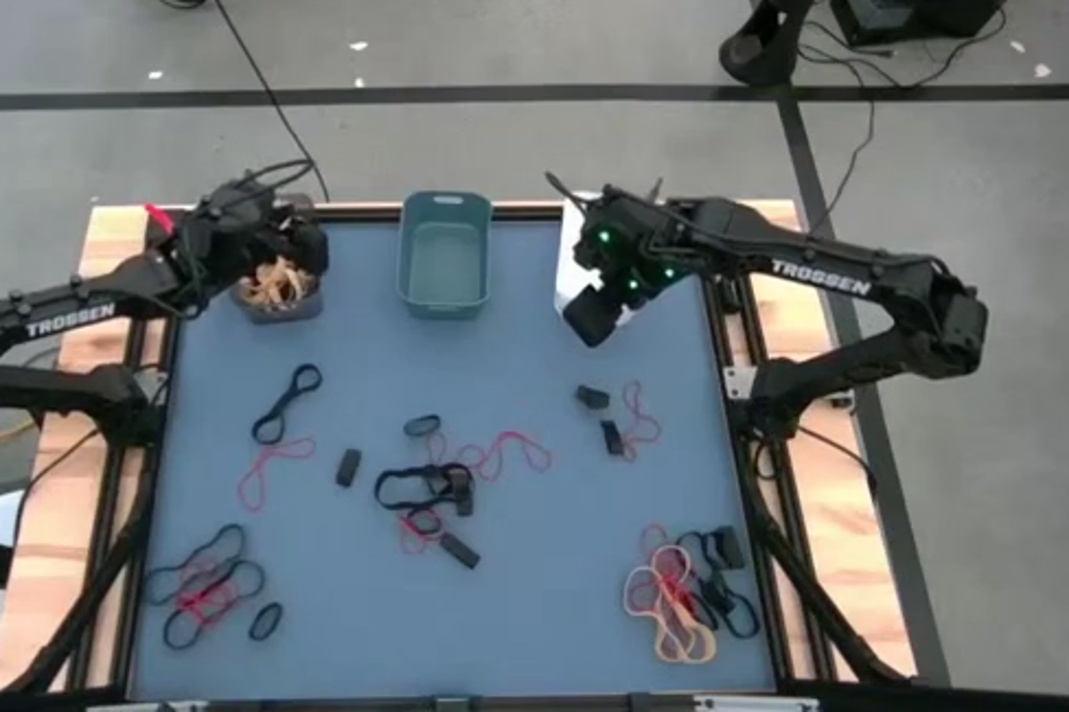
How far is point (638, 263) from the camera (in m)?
0.811
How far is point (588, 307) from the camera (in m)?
0.844
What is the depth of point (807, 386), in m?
0.861
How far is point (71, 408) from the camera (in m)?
0.860
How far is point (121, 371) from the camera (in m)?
0.927
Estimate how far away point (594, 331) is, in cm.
83.8
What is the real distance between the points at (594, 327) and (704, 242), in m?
0.180
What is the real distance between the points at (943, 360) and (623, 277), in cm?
32.7
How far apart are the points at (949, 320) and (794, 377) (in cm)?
22.2
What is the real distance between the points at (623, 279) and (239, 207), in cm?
46.0
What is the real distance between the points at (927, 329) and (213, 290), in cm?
76.0
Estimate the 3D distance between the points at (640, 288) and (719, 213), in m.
0.141
